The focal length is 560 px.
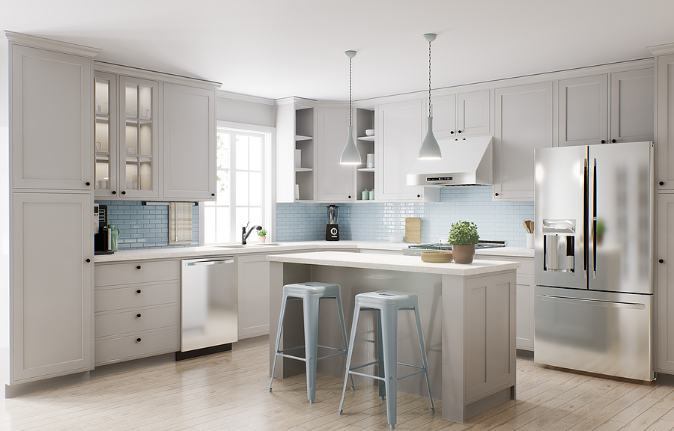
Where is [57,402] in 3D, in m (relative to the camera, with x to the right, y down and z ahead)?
(-1.85, 1.24, 3.69)

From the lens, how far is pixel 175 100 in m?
4.97

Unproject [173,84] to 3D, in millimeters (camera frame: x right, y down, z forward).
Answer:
(-1452, -1159, 4949)

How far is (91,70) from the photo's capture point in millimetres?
4145

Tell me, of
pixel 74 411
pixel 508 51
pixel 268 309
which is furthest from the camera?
pixel 268 309

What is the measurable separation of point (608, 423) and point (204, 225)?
3.89 metres

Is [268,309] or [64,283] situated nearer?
[64,283]

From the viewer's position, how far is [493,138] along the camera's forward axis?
519 cm

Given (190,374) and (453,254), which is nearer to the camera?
(453,254)

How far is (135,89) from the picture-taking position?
4.73 m

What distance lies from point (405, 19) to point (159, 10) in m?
1.52

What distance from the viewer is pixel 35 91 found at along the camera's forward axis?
3.86 m

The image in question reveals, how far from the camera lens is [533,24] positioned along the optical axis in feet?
11.8

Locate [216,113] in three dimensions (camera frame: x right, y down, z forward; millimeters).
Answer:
(-1177, -1001, 5465)

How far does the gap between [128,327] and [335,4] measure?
2904 millimetres

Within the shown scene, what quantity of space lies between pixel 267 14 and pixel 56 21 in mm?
1348

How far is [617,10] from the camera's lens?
3.36 m

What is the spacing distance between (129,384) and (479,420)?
249 centimetres

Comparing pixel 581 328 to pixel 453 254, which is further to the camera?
pixel 581 328

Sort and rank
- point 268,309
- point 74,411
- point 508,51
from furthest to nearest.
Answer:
point 268,309 > point 508,51 > point 74,411

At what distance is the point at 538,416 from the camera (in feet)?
11.1

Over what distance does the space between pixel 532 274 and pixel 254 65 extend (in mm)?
2919

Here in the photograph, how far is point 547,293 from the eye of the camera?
4.48m
